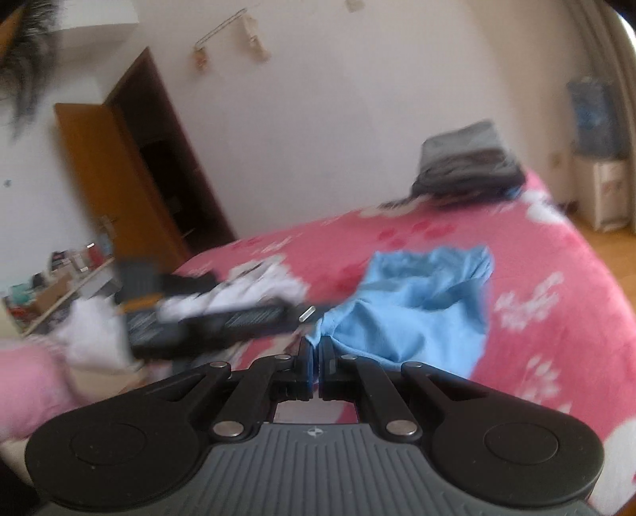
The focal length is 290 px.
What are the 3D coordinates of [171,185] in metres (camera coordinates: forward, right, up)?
(2.659, -1.454, 0.880)

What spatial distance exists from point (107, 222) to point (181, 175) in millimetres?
1004

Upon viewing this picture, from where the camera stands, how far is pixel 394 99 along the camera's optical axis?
4.371ft

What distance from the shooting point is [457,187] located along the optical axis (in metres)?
0.620

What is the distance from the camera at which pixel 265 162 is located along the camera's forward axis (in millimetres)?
1804

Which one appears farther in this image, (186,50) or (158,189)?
(158,189)

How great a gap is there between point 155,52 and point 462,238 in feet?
7.862

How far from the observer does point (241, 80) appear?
1.514m

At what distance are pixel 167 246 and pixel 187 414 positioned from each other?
2.694 m

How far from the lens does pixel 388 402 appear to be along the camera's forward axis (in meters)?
0.070

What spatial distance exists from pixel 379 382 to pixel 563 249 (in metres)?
0.505

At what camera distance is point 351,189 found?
5.620 feet

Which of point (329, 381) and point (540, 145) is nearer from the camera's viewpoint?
point (329, 381)

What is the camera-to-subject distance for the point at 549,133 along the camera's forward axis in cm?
108.1

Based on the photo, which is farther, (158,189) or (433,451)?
(158,189)

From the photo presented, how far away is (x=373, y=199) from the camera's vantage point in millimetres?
1707

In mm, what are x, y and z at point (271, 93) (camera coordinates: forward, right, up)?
(1521, -264, 1061)
